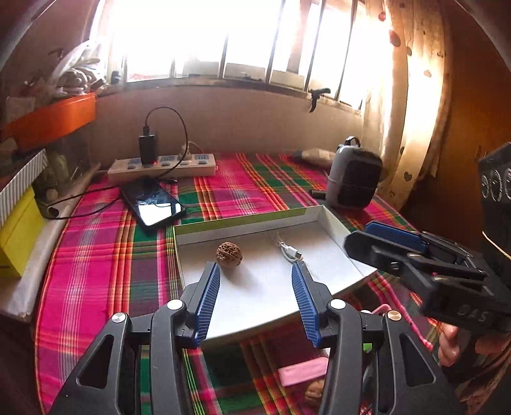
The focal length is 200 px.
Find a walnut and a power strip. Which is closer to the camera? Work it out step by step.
Walnut: pixel (229, 257), depth ≈ 22.4 cm
Power strip: pixel (130, 169), depth ≈ 35.8 cm
Compare the depths: 22.4 < 35.8
Answer: walnut
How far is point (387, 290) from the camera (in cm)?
23.3
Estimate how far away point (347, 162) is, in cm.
32.9
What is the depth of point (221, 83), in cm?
45.0
